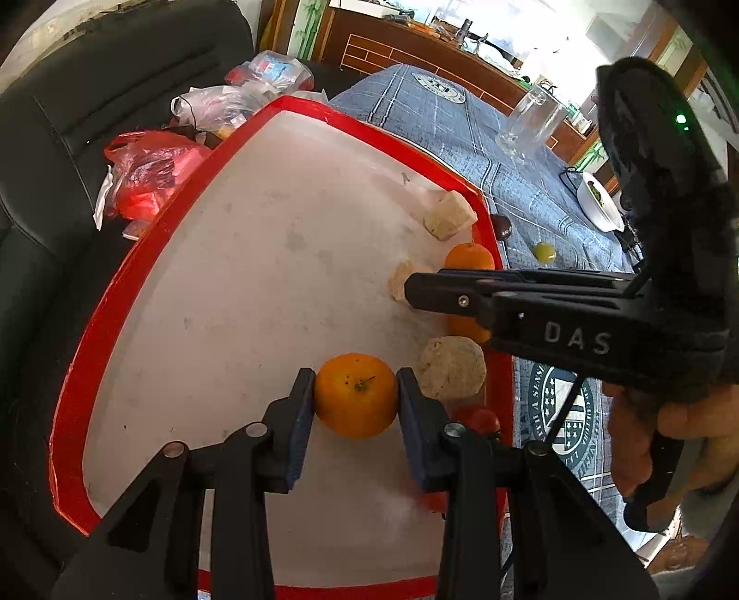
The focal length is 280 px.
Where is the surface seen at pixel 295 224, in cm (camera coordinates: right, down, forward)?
(-3.7, -4.8, 16.6)

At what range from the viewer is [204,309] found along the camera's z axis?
4.83 inches

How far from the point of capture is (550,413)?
0.602 ft

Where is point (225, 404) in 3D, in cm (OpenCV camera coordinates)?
(-5.7, 4.4, 10.9)

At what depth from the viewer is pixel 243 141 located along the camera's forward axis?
0.161 m

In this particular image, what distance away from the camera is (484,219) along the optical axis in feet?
0.726

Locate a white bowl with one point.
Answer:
(598, 203)

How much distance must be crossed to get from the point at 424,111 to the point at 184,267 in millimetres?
409

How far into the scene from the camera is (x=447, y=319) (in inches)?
7.08

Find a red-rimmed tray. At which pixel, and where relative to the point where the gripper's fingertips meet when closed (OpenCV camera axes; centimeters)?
[116,296], offset (-9.9, -3.8, -4.4)

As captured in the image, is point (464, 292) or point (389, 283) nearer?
point (464, 292)

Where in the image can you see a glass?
(531,127)

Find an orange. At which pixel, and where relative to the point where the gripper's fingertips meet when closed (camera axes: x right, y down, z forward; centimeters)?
(356, 395), offset (0.0, -0.2, -3.2)

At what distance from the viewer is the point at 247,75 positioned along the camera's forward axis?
0.624m

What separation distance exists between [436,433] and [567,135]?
4.475 feet

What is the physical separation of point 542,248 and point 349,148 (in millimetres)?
226

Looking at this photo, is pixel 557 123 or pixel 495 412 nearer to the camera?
pixel 495 412

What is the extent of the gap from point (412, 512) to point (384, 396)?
0.075 meters

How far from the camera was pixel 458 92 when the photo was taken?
47.8 cm

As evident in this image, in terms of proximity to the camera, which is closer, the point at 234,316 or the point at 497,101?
the point at 234,316

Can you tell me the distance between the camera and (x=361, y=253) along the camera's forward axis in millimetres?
177
